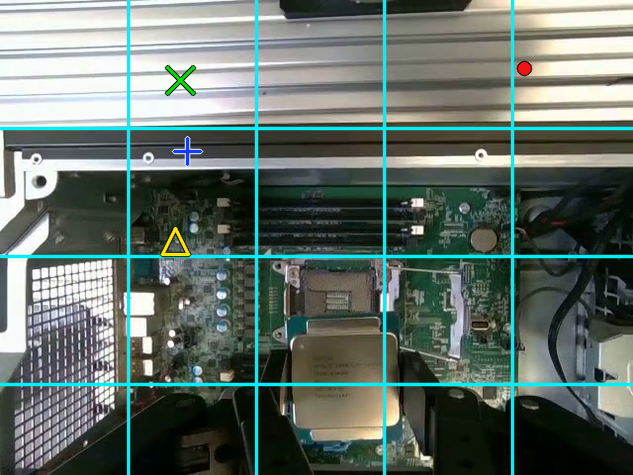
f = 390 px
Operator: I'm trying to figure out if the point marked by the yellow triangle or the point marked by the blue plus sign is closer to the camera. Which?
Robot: the point marked by the blue plus sign
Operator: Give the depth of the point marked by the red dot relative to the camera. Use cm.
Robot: about 32.0 cm
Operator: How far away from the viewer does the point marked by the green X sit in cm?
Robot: about 33.9 cm
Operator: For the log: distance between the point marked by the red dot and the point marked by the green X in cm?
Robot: about 29.3 cm
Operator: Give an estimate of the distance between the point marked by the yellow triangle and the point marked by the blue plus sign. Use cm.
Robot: about 17.1 cm
